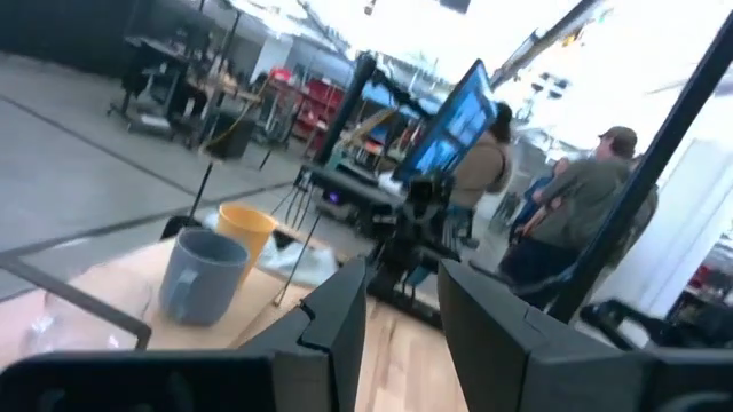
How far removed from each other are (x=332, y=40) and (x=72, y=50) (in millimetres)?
2872

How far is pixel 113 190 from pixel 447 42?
3730 mm

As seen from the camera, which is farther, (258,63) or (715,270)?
(258,63)

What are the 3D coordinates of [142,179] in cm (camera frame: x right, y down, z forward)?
(-155.8, -21.2, 252.6)

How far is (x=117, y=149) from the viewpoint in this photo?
9.145ft

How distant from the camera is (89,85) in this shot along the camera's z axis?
4.030 m

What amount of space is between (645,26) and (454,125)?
3.473 m

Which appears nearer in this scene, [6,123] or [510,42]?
[6,123]

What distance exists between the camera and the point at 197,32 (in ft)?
13.877

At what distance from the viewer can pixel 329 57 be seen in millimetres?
4615

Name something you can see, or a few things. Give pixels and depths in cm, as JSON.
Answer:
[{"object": "table", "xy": [395, 355], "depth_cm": 55.1}]

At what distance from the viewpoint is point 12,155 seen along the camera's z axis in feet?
6.911

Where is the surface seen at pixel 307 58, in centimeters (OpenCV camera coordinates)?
(-77.6, -188.9, 462.2)

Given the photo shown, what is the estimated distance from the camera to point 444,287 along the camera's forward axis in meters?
0.097

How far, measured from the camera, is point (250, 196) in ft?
10.197

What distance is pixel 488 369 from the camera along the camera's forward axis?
7.3 centimetres

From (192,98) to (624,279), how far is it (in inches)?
184.06

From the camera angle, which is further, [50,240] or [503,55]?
[503,55]
